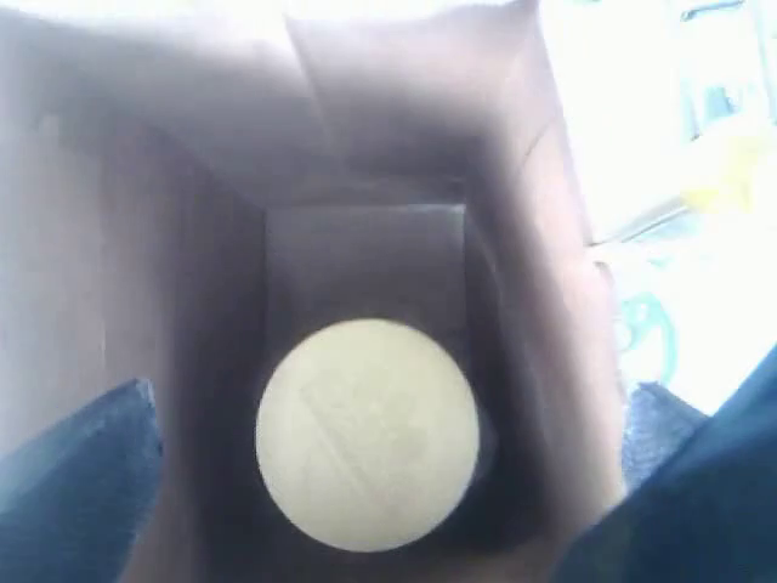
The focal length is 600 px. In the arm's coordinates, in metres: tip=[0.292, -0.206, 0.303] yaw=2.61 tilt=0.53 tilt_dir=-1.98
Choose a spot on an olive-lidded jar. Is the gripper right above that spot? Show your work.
Olive-lidded jar: pixel (366, 431)
Where the gripper would land: (411, 392)
Gap right in the picture ≈ -0.020 m
Gap up in the picture ≈ -0.016 m
Picture right, in the arm's axes = (cos(yaw), sin(yaw)) = (cos(2.61), sin(2.61)) = (-0.862, 0.507)
Picture up, in the arm's axes = (-sin(yaw), cos(yaw)) = (-0.507, -0.862)
Move = gap right · picture right + gap up · picture up = -0.020 · (-0.862, 0.507) + (-0.016) · (-0.507, -0.862) = (0.025, 0.004) m
Target = tip + move = (0.292, -0.206) + (0.025, 0.004) = (0.317, -0.202) m
Length of the move = √(0.025² + 0.004²) = 0.025 m
Lined up (within 0.02 m)? 0.025 ≥ 0.02, so no
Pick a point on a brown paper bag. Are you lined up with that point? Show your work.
Brown paper bag: pixel (158, 243)
Where the gripper would land: (411, 392)
Gap right in the picture ≈ -0.107 m
Gap up in the picture ≈ 0.062 m
Picture right, in the arm's axes = (cos(yaw), sin(yaw)) = (cos(2.61), sin(2.61)) = (-0.862, 0.507)
Picture up, in the arm's axes = (-sin(yaw), cos(yaw)) = (-0.507, -0.862)
Move = gap right · picture right + gap up · picture up = -0.107 · (-0.862, 0.507) + 0.062 · (-0.507, -0.862) = (0.061, -0.108) m
Target = tip + move = (0.292, -0.206) + (0.061, -0.108) = (0.353, -0.314) m
Length of the move = √(0.061² + (-0.108)²) = 0.124 m
Lined up (within 0.02 m)? 0.124 ≥ 0.02, so no
